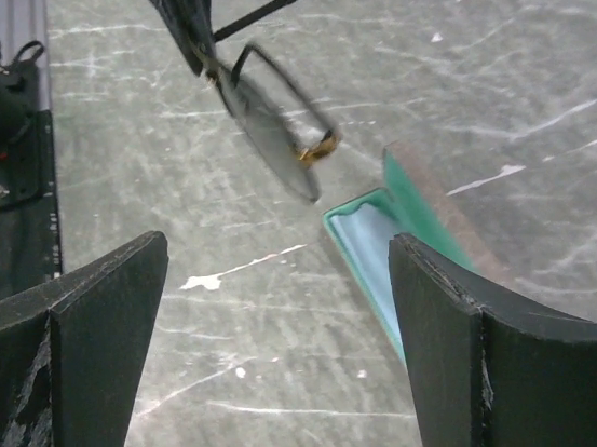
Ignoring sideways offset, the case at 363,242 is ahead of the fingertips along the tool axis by 14.2 cm.
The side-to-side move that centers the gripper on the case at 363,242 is 6.3 cm right.
